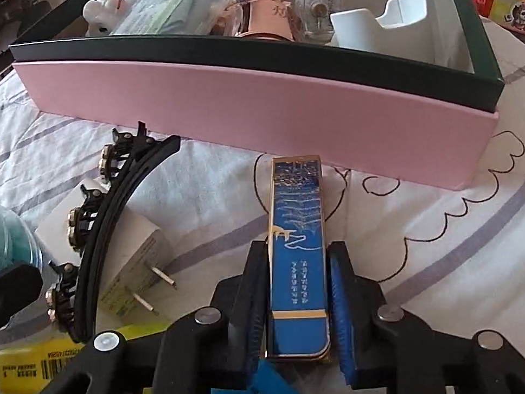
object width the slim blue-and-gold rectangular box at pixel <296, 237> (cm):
1.8
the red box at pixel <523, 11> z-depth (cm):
82.3
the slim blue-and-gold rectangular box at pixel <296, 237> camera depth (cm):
11.1
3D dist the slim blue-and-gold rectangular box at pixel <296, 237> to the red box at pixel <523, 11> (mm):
1168
